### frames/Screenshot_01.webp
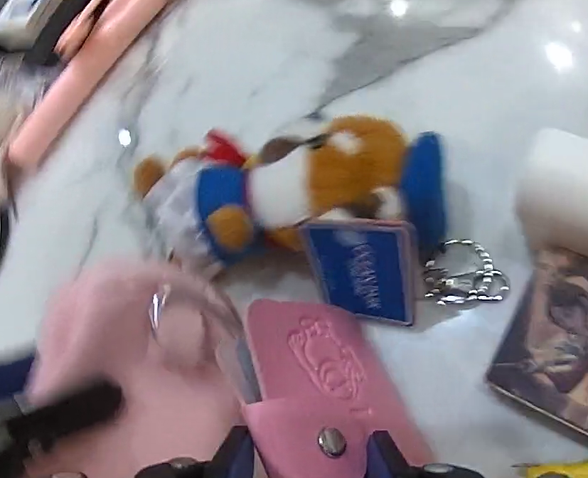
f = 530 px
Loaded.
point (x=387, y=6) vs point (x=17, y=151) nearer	point (x=387, y=6)
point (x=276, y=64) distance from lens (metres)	0.261
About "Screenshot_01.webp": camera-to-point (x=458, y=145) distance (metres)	0.204
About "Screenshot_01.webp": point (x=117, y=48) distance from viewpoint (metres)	0.328
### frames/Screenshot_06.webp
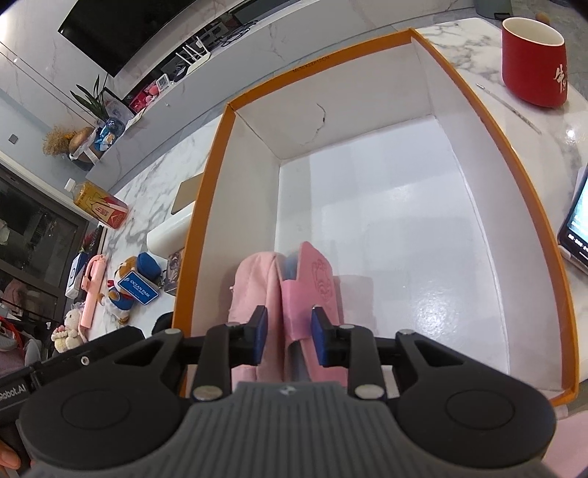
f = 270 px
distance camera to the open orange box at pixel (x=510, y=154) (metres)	0.098
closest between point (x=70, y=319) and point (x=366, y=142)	point (x=366, y=142)
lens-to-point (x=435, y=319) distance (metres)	0.184
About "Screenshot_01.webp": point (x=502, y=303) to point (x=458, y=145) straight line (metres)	0.067
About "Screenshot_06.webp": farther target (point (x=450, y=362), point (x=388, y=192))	point (x=388, y=192)
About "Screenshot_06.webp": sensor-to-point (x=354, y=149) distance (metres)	0.289
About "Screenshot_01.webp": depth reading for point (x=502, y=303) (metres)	0.176
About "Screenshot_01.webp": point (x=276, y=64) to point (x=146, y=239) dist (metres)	0.109
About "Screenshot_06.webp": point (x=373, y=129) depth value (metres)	0.286
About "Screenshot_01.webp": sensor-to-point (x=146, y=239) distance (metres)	0.261
